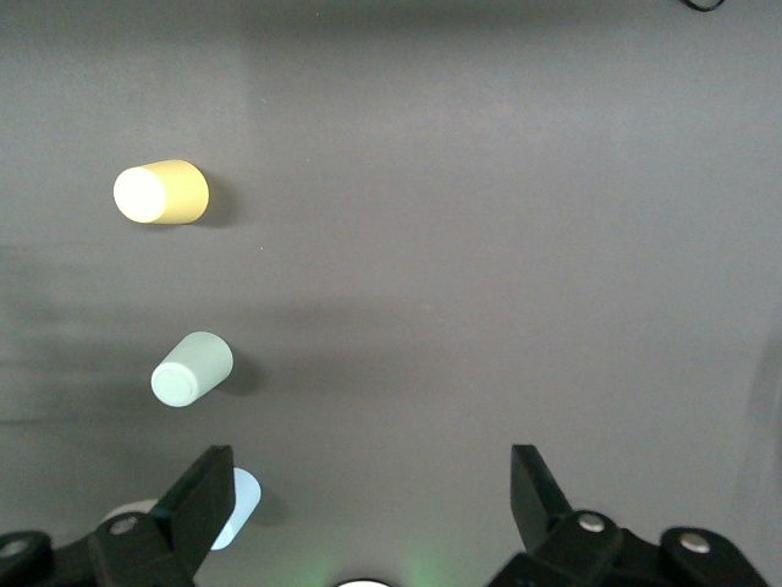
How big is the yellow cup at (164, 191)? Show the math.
Actual span ≈ 10.2 cm
Edges: (114, 191), (208, 191)
Span in the image = 208 - 114 = 94 px
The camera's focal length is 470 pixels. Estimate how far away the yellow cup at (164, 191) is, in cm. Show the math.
Distance from the camera = focal length · actual span / span in the image = 470 · 10.2 / 94 = 51.0 cm
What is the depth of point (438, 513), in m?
0.67
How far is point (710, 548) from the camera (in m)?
0.09
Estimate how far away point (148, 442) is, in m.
0.66
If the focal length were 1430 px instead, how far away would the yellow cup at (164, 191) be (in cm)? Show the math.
Distance from the camera = focal length · actual span / span in the image = 1430 · 10.2 / 94 = 155.2 cm
